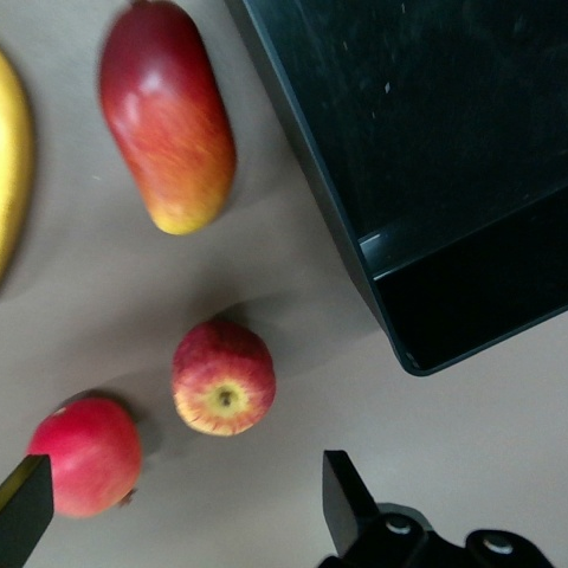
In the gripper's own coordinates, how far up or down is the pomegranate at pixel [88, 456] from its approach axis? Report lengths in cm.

5.9 centimetres down

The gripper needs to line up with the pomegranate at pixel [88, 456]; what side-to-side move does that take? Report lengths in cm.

7.5 centimetres left

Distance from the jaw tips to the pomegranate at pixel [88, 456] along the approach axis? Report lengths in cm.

13.0 centimetres

